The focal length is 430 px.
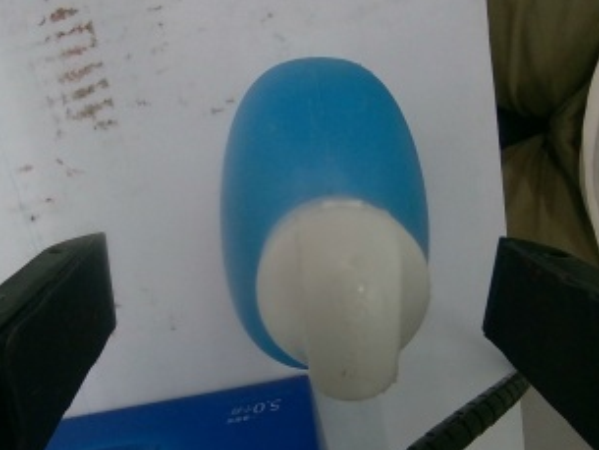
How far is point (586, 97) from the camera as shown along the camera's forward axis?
14.02 inches

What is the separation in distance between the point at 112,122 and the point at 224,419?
0.20m

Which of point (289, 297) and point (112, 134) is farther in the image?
point (112, 134)

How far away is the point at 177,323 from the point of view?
0.904ft

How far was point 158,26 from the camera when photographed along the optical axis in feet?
0.79

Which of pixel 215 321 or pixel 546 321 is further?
pixel 215 321

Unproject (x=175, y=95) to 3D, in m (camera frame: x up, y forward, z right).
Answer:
(0.077, 0.247, -0.074)

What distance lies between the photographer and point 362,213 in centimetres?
7.7

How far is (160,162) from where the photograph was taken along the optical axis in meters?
0.25

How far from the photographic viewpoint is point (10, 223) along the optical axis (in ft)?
0.83

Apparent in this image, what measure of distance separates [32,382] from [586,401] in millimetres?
90

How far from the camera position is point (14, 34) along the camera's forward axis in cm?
23.3

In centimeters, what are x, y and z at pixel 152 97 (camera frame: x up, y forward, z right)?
(7.6, 24.6, -8.8)

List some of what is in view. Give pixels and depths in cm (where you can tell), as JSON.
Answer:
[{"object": "bottle", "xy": [321, 173]}, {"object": "box", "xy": [203, 425], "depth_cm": 26.0}, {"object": "cap", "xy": [346, 291], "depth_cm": 7.0}]

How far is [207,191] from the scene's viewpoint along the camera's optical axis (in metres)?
0.26

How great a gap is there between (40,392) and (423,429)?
0.29m

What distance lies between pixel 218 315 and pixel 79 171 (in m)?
0.13

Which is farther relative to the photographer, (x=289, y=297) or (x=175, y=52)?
(x=175, y=52)
